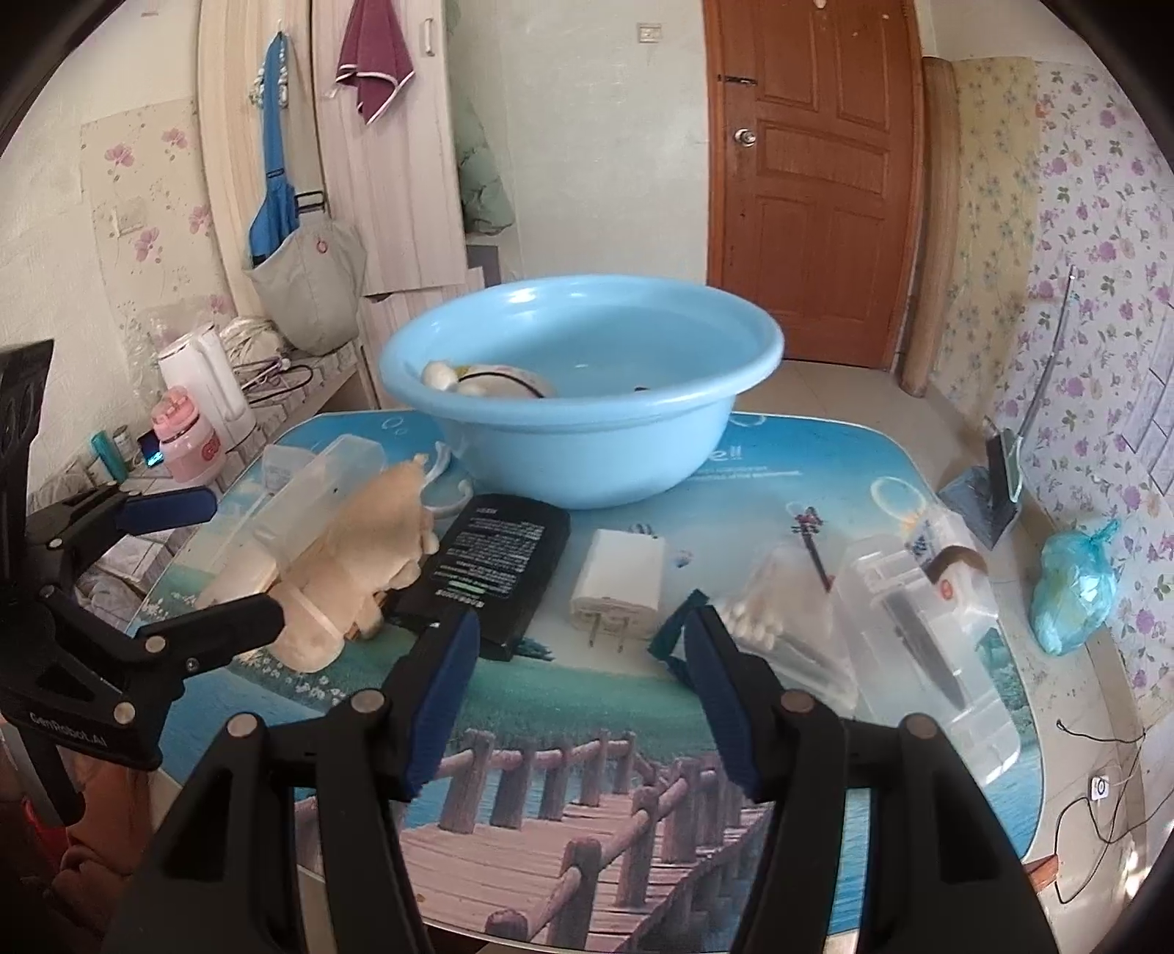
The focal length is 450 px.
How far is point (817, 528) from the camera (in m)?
0.244
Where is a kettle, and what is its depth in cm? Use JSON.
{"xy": [205, 365], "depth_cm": 49.3}
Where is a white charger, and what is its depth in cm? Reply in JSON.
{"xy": [617, 591], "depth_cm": 18.8}
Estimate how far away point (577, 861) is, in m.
0.121
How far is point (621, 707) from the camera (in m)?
0.171
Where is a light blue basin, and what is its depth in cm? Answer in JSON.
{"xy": [605, 442], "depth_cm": 20.7}
